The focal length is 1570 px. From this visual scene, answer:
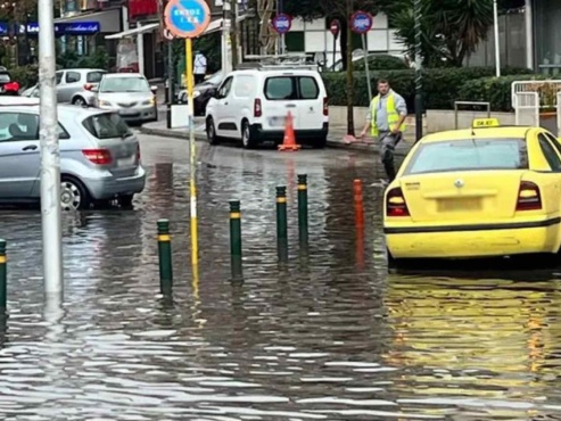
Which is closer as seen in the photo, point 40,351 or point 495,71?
point 40,351

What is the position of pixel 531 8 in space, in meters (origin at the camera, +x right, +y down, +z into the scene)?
(7.25, -5.82, 45.24)

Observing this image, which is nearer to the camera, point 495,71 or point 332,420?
point 332,420

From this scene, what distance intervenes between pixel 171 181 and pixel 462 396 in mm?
18637

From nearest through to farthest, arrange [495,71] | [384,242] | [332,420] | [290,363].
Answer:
[332,420], [290,363], [384,242], [495,71]

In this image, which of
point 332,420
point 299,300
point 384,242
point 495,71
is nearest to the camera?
point 332,420

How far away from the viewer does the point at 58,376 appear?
9.97 metres

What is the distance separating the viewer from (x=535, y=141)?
14691 mm

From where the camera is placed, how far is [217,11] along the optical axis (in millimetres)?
69315

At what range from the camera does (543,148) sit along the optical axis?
48.6ft

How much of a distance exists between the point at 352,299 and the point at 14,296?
303 centimetres

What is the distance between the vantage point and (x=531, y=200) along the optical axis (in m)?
13.7

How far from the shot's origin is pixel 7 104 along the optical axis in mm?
22203

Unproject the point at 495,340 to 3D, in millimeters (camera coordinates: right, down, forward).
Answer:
(1462, 886, 10677)

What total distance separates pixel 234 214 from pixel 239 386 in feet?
19.6

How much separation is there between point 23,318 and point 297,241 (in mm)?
5317

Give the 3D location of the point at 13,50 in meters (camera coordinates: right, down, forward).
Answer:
(-12.93, -7.73, 76.39)

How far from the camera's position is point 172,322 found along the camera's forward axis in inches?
475

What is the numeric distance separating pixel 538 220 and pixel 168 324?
3655mm

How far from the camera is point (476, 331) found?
11.1 metres

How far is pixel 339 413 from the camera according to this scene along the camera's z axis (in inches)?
338

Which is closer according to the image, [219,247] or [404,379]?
[404,379]

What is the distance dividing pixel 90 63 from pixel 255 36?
40.6ft
